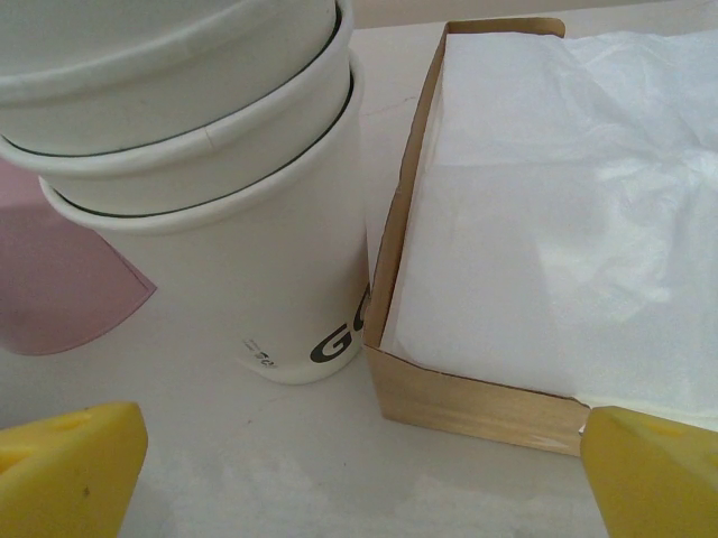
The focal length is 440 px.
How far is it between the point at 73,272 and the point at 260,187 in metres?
0.14

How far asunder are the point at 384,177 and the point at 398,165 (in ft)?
0.04

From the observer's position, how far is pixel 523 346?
12.8 centimetres

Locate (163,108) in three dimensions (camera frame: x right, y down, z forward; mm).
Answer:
(-32, -27, 73)

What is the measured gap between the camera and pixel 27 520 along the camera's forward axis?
6.4 centimetres

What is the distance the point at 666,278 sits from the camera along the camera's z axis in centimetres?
13.8

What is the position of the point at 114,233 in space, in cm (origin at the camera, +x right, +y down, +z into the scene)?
(-5.3, -0.8, 9.6)

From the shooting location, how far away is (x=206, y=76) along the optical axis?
72 millimetres

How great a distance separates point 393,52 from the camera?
35.0 centimetres

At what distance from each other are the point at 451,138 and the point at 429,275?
2.91 inches

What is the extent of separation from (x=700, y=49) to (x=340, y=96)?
0.21 metres

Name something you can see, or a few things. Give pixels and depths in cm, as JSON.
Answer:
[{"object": "pink holder", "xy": [55, 279], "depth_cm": 18.5}, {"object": "napkin tray", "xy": [470, 405], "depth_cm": 12.9}]

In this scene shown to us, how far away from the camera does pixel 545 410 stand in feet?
0.39

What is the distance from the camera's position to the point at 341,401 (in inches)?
6.84

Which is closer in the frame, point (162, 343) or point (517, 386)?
point (517, 386)

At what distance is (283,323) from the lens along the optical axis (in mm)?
137

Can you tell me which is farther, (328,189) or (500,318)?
(500,318)

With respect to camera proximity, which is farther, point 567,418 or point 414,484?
point 414,484
